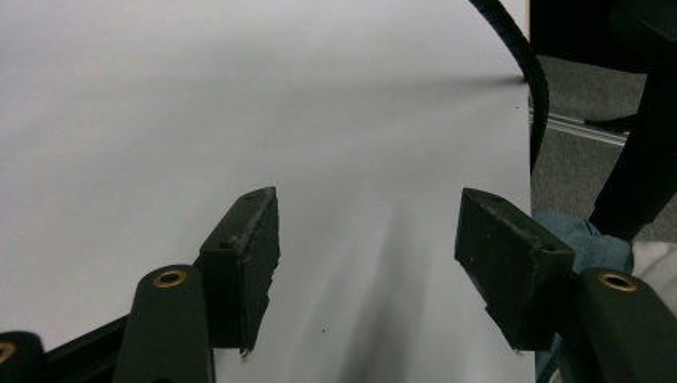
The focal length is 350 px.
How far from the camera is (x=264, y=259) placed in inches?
3.28

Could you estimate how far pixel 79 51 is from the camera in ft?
0.79

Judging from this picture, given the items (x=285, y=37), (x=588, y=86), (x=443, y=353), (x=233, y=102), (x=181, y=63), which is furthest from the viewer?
(x=588, y=86)

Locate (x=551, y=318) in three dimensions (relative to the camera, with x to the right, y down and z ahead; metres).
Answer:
(0.044, 0.026, 0.070)

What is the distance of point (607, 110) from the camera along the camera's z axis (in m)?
1.31

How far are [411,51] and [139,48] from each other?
19.7 cm

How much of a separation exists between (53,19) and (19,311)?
0.812 feet

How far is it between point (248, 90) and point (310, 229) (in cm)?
11.2

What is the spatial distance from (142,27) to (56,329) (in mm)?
230

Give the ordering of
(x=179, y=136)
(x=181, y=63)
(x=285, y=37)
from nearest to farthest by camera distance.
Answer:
1. (x=179, y=136)
2. (x=181, y=63)
3. (x=285, y=37)

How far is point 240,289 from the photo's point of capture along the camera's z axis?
6.9cm

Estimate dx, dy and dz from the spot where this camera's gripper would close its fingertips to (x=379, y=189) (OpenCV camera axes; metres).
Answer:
(0.011, -0.009, 0.062)

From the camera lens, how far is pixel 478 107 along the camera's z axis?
0.22 m

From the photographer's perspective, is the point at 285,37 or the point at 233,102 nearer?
the point at 233,102

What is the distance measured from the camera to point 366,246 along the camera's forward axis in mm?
154

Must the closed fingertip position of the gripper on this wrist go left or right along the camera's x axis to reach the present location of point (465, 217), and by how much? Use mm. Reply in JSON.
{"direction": "right", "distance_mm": 25}

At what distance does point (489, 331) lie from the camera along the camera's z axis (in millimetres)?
132

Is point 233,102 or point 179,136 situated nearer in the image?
point 179,136

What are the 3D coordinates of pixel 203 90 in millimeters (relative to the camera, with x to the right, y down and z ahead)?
(-86, -65, 220)

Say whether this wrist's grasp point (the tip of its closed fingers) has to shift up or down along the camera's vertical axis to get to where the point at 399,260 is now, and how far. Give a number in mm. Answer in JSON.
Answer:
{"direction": "down", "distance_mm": 23}

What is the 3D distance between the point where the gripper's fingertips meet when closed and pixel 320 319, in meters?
0.05

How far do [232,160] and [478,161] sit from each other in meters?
0.13

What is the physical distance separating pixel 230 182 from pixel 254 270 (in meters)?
0.11

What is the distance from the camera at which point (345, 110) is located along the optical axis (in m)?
0.21

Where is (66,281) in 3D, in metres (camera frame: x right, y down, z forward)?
(-0.110, 0.036, 0.139)

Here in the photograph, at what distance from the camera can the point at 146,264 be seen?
0.477 ft

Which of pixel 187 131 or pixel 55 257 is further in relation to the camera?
pixel 187 131
